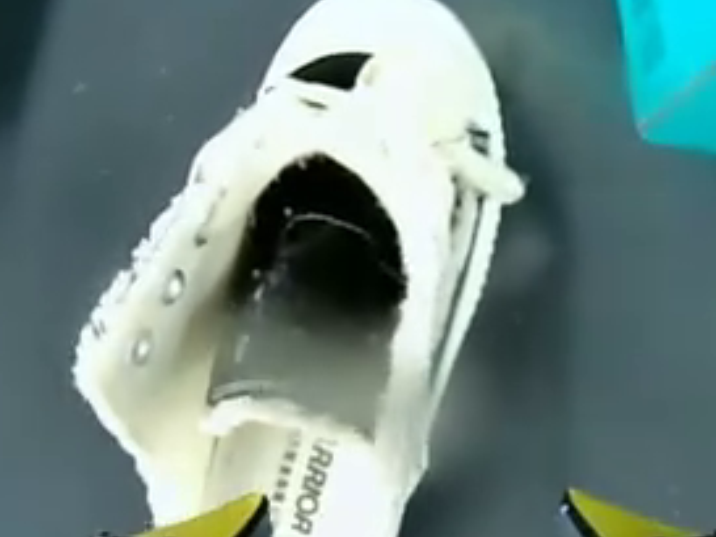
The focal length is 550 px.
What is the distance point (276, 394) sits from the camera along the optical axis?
13.7 cm

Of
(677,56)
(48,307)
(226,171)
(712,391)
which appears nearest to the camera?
(226,171)

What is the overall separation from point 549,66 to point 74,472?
29.0 cm

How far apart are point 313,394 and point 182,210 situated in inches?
2.30

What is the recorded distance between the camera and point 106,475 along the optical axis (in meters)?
0.224

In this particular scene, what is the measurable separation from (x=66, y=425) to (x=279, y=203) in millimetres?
158

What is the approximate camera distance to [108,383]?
12.9cm

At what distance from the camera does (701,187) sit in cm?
22.2

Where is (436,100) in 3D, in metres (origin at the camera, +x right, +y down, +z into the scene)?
(0.022, -0.050, 0.159)

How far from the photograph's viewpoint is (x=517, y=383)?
0.716ft

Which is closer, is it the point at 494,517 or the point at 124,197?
the point at 494,517

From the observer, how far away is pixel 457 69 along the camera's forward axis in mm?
167

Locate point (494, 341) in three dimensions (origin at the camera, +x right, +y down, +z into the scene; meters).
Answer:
(0.055, 0.030, 0.221)

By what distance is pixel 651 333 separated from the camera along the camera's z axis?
0.711ft

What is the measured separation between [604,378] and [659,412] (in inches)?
1.28

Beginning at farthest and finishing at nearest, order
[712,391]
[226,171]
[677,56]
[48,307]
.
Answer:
[48,307], [712,391], [677,56], [226,171]

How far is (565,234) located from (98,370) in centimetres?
18.5

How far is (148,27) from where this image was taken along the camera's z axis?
0.248 metres

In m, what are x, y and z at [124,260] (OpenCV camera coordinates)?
(-0.105, -0.005, 0.234)

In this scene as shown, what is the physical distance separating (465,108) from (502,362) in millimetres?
107

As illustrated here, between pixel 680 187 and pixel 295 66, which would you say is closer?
pixel 295 66

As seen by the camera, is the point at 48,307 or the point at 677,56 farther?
the point at 48,307

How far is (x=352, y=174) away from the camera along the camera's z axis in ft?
0.517
